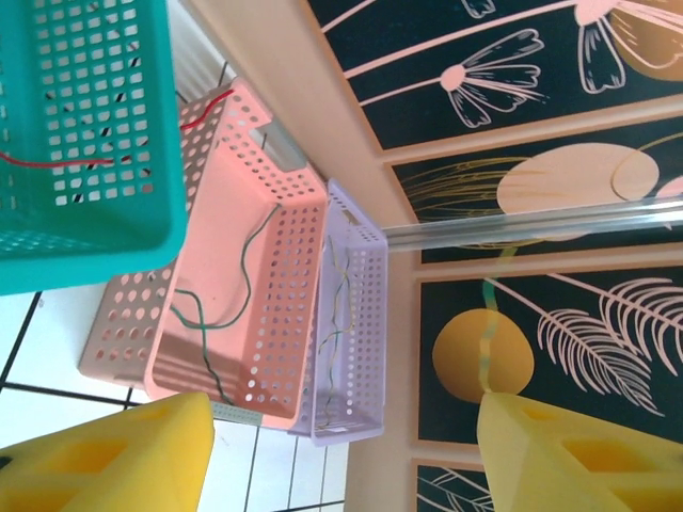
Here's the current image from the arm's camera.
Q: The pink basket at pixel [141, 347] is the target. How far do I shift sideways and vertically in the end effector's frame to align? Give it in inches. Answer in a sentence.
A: Aligning the claw with the pink basket at pixel [141, 347] in gripper coordinates takes 5.4 in to the left and 4.3 in down.
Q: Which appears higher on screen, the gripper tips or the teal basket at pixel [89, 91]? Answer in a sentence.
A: In the picture, the teal basket at pixel [89, 91] appears higher than the gripper tips.
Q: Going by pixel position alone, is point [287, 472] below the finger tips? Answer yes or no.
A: Yes.
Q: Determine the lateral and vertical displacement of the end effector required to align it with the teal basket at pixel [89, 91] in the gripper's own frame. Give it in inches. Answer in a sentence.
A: The alignment correction needed for the teal basket at pixel [89, 91] in the gripper's own frame is 6.9 in to the left and 1.9 in up.
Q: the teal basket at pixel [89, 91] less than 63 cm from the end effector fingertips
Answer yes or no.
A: Yes
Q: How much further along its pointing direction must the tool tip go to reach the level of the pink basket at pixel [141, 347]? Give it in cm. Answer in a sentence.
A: The axial distance from the jaws to the pink basket at pixel [141, 347] is 16.0 cm.
